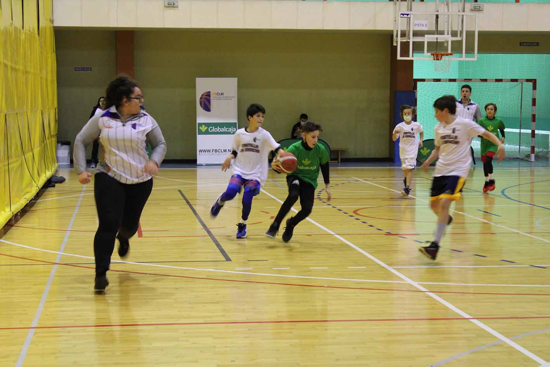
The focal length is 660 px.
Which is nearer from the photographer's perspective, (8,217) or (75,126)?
(8,217)

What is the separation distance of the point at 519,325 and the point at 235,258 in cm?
305

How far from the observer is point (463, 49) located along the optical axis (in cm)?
1625

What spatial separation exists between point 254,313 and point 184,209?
5.85 metres

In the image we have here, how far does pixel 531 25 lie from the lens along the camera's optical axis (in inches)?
725

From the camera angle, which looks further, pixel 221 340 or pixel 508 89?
pixel 508 89

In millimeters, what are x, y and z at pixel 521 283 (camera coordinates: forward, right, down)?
(5746, 2136, 864)

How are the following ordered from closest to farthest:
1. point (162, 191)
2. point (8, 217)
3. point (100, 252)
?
point (100, 252), point (8, 217), point (162, 191)

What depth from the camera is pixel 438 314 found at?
4766 millimetres

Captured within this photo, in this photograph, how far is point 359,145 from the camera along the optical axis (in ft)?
68.8

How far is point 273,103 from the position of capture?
20328 millimetres

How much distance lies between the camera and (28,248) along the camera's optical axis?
7223mm

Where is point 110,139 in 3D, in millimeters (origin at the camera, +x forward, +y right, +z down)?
(5184, -1290, -346)

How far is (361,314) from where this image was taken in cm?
477

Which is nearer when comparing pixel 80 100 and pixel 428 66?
pixel 80 100

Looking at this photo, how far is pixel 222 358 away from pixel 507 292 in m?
2.70

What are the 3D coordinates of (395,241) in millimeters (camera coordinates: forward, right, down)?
(7746, 1406, 676)

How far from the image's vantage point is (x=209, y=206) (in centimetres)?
1084

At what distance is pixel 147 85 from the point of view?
65.1ft

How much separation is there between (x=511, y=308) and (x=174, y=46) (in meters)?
16.3

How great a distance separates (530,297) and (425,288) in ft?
2.67

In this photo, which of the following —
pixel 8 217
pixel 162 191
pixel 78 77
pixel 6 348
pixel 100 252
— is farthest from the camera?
pixel 78 77

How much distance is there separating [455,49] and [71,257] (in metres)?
13.3
